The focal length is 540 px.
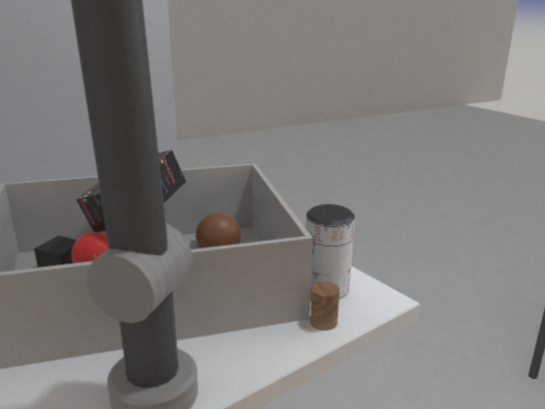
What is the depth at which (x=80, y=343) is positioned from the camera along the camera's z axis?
63.9 centimetres

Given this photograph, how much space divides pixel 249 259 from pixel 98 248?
0.220 m

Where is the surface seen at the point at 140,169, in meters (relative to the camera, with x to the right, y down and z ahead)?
(-0.111, -0.029, 0.461)

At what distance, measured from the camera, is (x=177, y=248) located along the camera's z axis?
524 millimetres

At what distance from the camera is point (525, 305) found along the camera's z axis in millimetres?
2107

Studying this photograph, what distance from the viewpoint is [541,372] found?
1.740 metres

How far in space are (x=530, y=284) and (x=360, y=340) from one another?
184.4cm

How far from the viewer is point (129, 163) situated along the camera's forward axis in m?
0.456

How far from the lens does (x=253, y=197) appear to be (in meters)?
0.943

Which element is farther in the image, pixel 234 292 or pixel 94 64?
pixel 234 292

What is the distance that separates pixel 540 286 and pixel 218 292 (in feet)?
6.508

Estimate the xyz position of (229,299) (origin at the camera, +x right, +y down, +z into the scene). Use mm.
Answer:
(-53, 117, 671)

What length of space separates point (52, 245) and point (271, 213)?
1.064ft

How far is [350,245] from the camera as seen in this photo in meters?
0.736

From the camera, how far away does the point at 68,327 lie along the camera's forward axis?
0.627 meters

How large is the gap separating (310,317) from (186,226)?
12.83 inches

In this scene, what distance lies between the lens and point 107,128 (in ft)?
1.455

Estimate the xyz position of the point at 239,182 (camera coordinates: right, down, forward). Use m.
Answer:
(-0.057, -0.038, 0.933)

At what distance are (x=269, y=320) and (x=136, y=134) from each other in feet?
1.120
